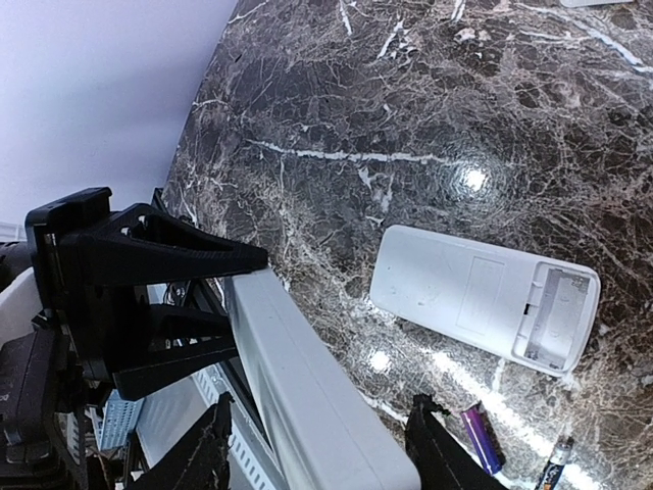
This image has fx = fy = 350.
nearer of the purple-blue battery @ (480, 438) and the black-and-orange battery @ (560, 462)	the black-and-orange battery
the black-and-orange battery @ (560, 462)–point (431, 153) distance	199 millimetres
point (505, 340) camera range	152 millimetres
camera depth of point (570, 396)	134 millimetres
